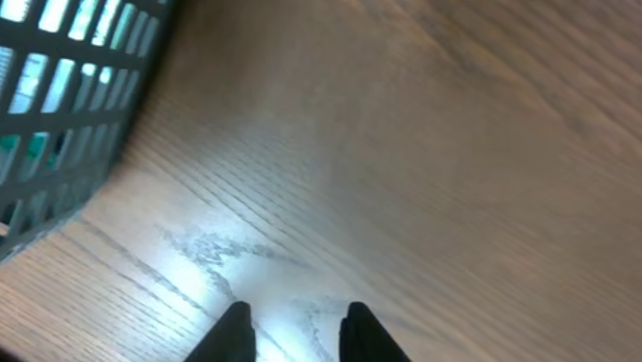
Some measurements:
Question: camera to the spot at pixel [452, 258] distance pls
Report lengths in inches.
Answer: 13.8 in

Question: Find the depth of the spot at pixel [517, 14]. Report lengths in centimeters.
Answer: 32.6 cm

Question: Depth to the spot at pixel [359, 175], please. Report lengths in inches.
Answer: 13.6 in

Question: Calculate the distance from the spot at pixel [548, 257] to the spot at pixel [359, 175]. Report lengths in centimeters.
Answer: 15.1 cm

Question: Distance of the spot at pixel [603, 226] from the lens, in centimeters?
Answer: 34.3 cm

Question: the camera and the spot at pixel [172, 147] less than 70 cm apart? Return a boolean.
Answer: True

